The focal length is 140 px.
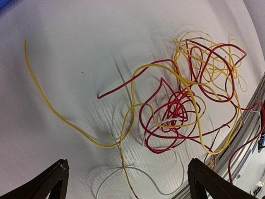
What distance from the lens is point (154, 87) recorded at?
0.152 meters

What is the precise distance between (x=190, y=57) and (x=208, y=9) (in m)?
0.139

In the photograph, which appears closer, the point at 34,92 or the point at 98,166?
the point at 34,92

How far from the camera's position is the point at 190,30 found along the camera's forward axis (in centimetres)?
17.8

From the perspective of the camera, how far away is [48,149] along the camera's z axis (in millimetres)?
110

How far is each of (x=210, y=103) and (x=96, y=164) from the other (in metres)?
0.179

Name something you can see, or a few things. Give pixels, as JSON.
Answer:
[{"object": "cables", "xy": [182, 111]}]

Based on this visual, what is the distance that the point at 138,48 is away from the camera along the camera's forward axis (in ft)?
0.476

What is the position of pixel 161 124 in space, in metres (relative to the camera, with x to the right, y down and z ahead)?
(0.037, 0.031, 0.153)

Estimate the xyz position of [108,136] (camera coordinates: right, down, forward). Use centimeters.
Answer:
(-1.9, 3.7, 13.2)

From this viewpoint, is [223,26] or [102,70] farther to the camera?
[223,26]

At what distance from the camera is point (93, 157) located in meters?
0.126

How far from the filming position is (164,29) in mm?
159

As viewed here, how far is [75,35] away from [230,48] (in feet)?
0.938

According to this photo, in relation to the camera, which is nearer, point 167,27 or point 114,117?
point 114,117

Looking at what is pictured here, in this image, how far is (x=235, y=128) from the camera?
22.7cm

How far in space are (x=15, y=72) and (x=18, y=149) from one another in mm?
71

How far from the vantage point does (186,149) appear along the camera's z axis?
0.171 metres
